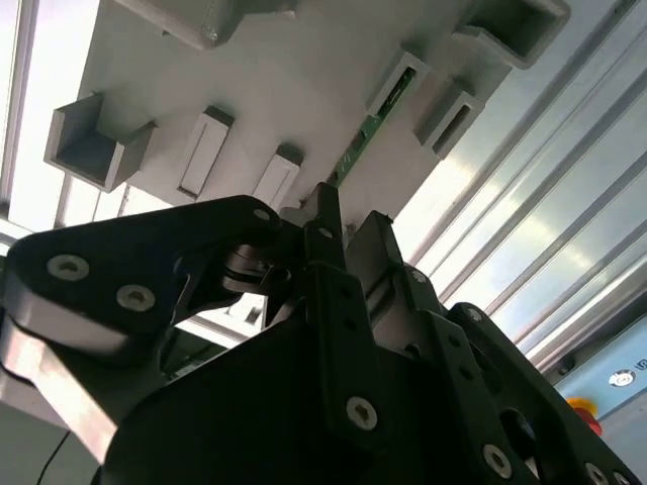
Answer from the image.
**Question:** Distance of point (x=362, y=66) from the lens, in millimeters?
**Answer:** ~218 millimeters

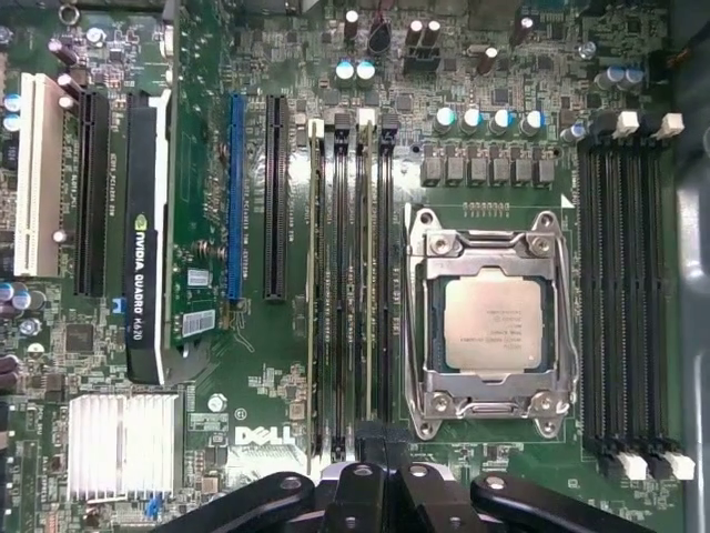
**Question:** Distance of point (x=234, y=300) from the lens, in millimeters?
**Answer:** ~195 millimeters

